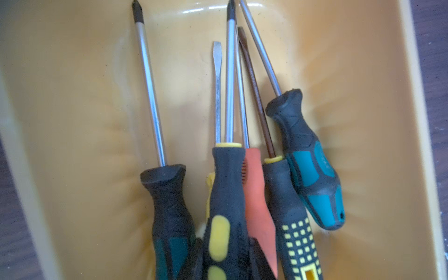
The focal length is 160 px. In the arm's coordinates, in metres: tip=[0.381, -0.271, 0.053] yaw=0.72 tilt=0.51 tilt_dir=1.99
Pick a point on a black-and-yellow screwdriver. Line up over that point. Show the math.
Black-and-yellow screwdriver: pixel (227, 193)
Where the gripper would land: (224, 240)
Offset right in the image ≈ 0.000 m
Offset up in the image ≈ 0.028 m
Image right, in the arm's axes = (cos(yaw), sin(yaw)) = (cos(0.72), sin(0.72)) = (0.752, 0.659)
Image up, in the arm's axes = (-sin(yaw), cos(yaw)) = (-0.659, 0.752)
Move = offset right × image right + offset up × image up = 0.000 × (0.752, 0.659) + 0.028 × (-0.659, 0.752) = (-0.018, 0.021) m
New position = tip + move = (0.381, -0.271) + (-0.018, 0.021) = (0.363, -0.250) m
Length of the move = √((-0.018)² + 0.021²) = 0.028 m
Lined up already (within 0.02 m)? 0.028 ≥ 0.02, so no
